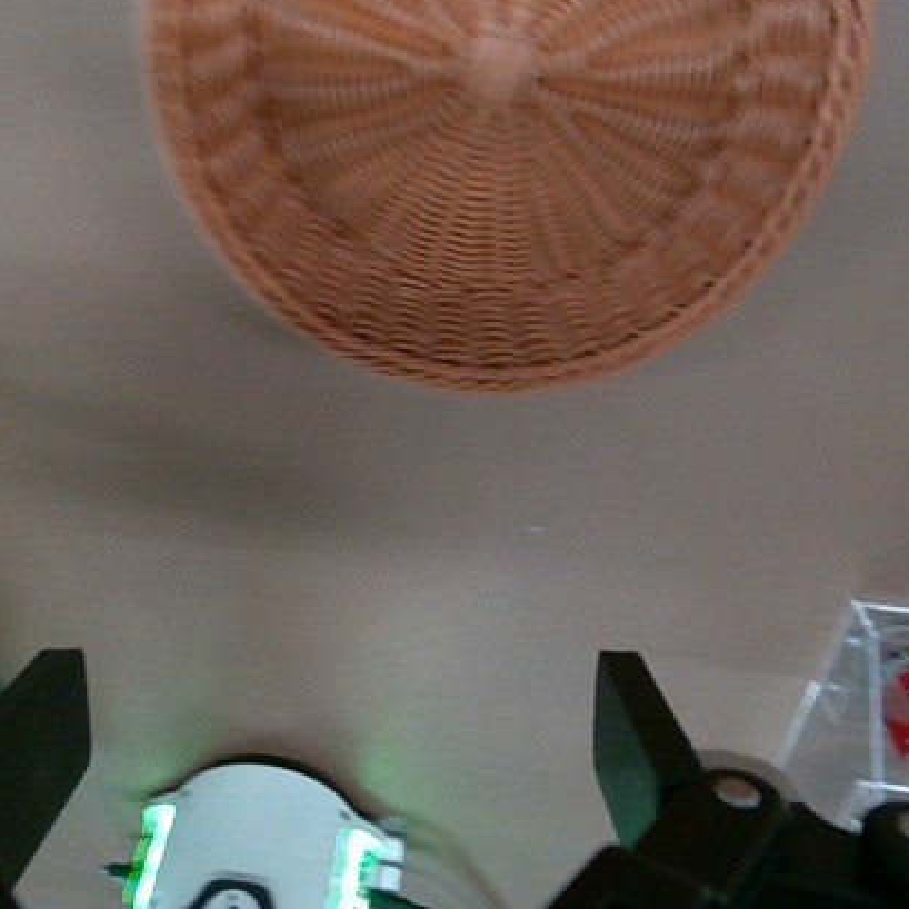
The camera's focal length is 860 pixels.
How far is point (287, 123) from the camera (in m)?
0.413
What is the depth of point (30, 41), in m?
0.413
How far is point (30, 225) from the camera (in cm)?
45.9
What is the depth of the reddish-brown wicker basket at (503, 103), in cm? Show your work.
True size ≈ 28.9 cm
Edges: (161, 117), (850, 117)
Apparent size = 850 - 161 = 689 px
Depth = focal length * true size / apparent size = 860 * 28.9 / 689 = 36.1 cm
